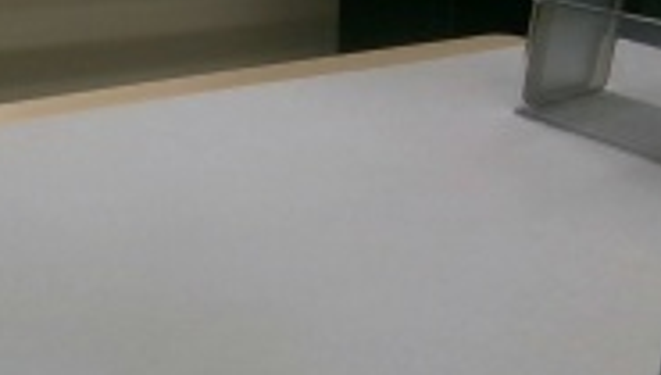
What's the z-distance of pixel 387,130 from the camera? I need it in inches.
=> Pixel 387,130 sits 18.5 inches from the camera.
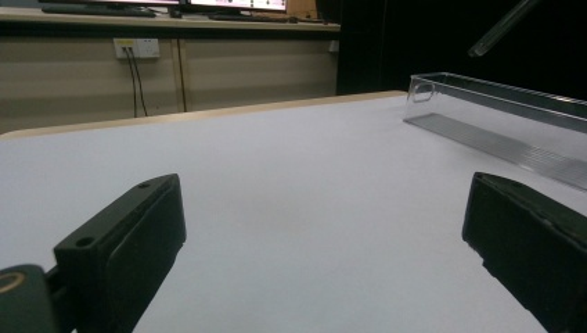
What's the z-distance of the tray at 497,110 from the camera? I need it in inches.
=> The tray at 497,110 sits 14.7 inches from the camera.
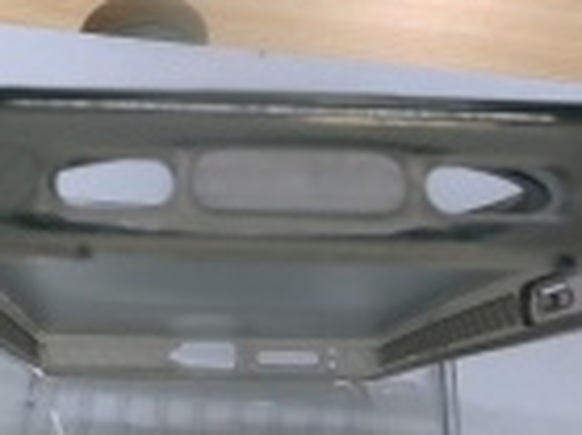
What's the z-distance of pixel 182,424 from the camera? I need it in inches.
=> Pixel 182,424 sits 9.7 inches from the camera.
